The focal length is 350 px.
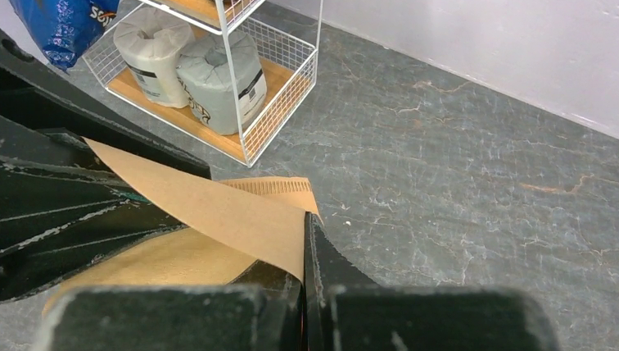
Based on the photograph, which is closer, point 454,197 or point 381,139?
point 454,197

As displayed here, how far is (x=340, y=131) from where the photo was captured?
1.882 feet

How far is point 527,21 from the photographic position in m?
0.52

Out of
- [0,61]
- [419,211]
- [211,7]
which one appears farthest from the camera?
[419,211]

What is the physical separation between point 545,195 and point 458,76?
250 mm

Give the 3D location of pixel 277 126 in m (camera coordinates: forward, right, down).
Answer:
(0.566, -0.050, -0.078)

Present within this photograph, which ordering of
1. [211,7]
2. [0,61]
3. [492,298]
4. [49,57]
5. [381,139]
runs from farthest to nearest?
1. [381,139]
2. [49,57]
3. [211,7]
4. [0,61]
5. [492,298]

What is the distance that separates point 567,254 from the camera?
48.9 cm

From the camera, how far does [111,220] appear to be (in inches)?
4.91

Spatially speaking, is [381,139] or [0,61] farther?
[381,139]

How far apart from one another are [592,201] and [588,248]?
3.20 inches

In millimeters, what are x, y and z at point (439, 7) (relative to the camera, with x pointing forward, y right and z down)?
(567, 208, -269)

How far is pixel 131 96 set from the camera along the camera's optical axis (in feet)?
1.91

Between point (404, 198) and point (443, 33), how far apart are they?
0.30 metres

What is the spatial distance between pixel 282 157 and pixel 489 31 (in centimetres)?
38.2

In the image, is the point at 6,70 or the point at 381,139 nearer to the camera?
the point at 6,70

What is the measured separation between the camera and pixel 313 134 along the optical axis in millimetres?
570

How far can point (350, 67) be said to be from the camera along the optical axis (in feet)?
2.10

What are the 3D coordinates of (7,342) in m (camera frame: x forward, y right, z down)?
(0.418, -0.364, 0.201)

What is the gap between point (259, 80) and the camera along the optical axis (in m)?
0.51

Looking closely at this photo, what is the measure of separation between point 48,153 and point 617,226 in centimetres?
67.2

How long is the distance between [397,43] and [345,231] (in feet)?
1.25

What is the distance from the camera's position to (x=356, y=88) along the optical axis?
61.8 cm
